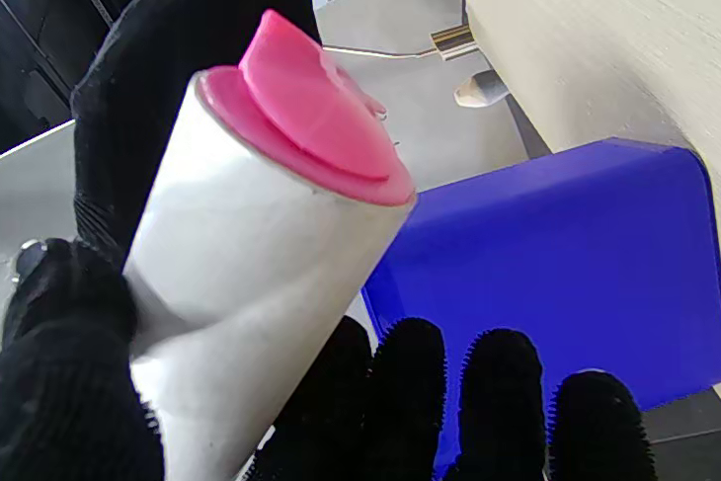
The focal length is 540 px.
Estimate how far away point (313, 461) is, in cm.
11.4
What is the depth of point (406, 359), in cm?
13.0
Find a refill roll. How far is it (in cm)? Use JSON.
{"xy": [282, 195], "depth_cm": 8.1}
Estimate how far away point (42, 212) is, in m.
1.000
